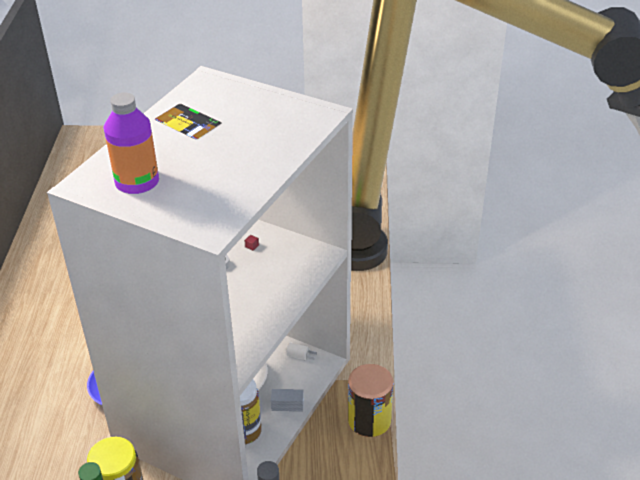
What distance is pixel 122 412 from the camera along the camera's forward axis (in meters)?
1.49

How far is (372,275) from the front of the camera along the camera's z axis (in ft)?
6.21

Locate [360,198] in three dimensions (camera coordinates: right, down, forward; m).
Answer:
(0.078, -0.080, 1.806)

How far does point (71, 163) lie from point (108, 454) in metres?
0.97

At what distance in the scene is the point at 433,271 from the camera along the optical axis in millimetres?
2991

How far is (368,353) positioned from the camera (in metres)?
1.73

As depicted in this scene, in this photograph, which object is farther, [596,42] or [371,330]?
[371,330]

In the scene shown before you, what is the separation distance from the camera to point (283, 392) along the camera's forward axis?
1.61m

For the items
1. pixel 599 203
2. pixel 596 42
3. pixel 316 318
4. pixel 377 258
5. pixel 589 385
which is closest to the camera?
pixel 596 42

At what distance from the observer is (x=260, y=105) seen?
1.37 m

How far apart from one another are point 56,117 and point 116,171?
45.28 inches

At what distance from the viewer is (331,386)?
65.84 inches

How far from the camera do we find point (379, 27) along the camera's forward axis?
1571mm

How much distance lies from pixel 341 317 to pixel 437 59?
1123 mm

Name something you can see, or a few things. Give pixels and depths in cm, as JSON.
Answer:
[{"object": "can", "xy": [370, 400], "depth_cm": 151.9}, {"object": "charger", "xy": [299, 351], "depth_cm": 169.0}]

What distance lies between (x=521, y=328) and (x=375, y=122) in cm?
130.6

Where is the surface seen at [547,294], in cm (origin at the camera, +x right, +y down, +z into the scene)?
(70.6, 16.9, 290.5)

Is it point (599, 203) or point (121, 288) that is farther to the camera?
point (599, 203)
